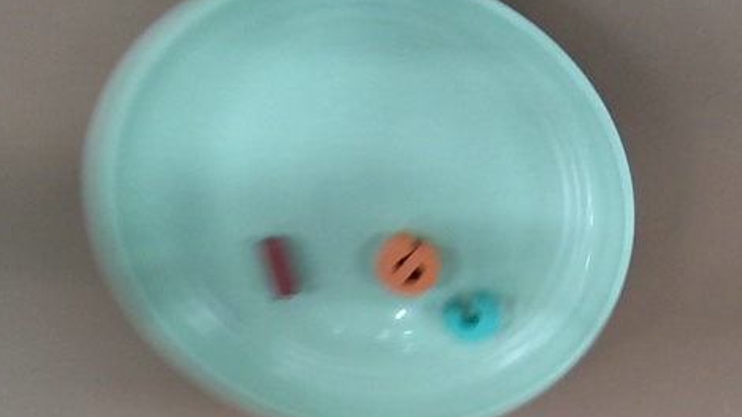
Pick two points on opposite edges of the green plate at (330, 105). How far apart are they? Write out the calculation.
Physical size ~ 19.2 cm
Opposite edges: (88, 153), (630, 244)
Size in the image = sqrt((630 - 88)**2 + (244 - 153)**2) = 550 px
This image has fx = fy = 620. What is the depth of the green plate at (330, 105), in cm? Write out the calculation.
Distance = focal length * physical size / size in the image = 620 * 19.2 / 550 = 21.6 cm
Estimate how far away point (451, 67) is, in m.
0.209
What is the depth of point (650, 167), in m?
0.232
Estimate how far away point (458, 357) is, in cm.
27.2
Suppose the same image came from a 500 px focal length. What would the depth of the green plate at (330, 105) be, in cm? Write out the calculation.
Distance = focal length * physical size / size in the image = 500 * 19.2 / 550 = 17.5 cm
